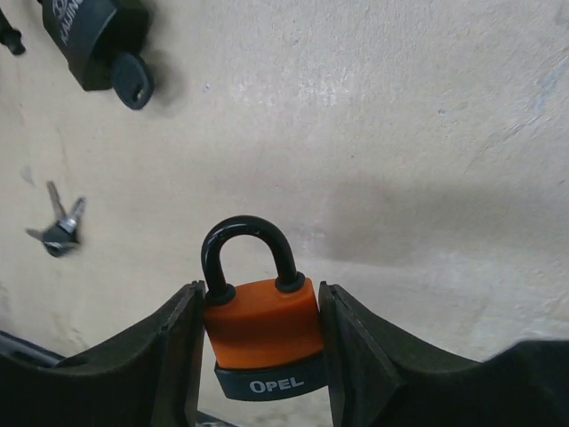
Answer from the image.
[request] How far off is the surface at (196, 380) from the surface at (225, 29)? [centimeters]
[reply] About 16.0 cm
[request] How far into the scene is the surface at (225, 29), counting from the camera? [centimeters]
[reply] About 19.0 cm
[request] Tell me: the surface at (117, 162) or the surface at (332, 40), which is nearer the camera?
[reply] The surface at (332, 40)
[request] Depth estimate for the surface at (341, 360), please. [centimeters]
[reply] About 10.5 cm
